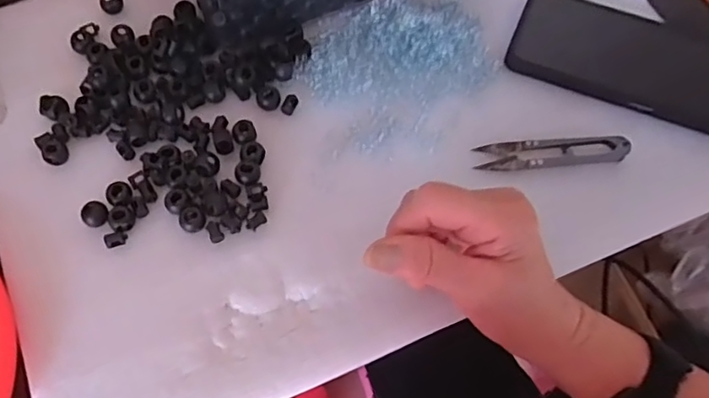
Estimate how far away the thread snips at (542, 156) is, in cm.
39.1
